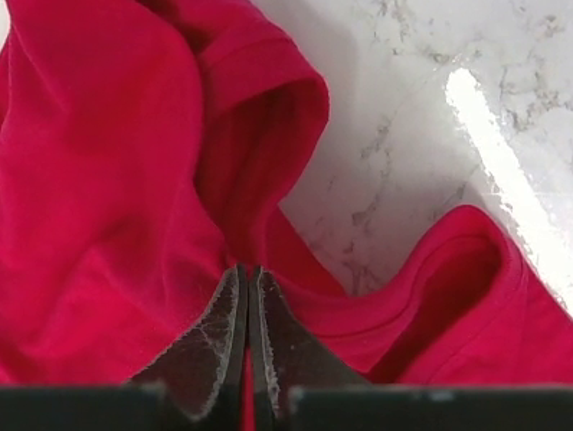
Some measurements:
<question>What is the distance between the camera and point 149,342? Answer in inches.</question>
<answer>Looks like 8.9in.</answer>
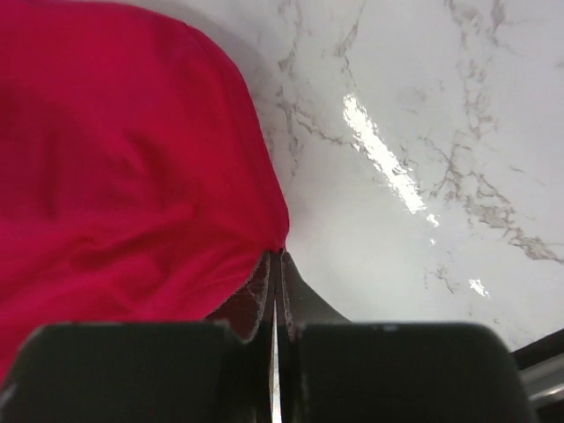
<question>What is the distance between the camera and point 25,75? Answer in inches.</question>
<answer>Looks like 6.6in.</answer>
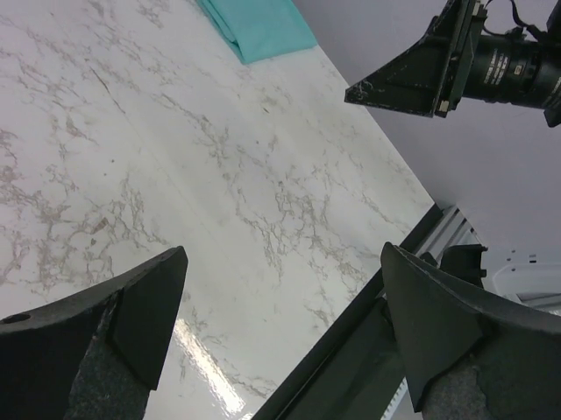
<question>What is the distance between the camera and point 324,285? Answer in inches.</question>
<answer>Looks like 21.6in.</answer>
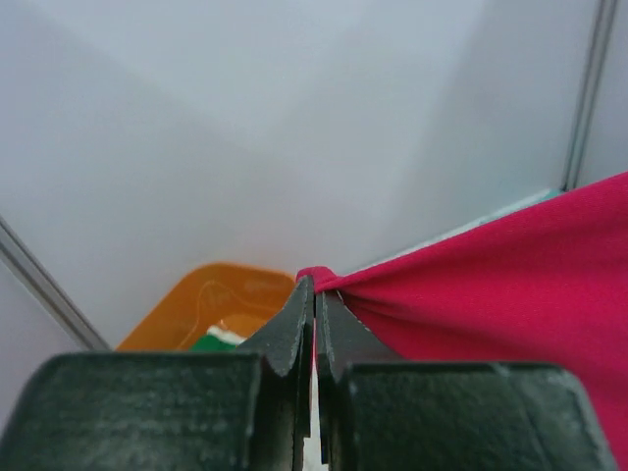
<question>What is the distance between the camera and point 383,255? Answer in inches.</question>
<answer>Looks like 36.8in.</answer>
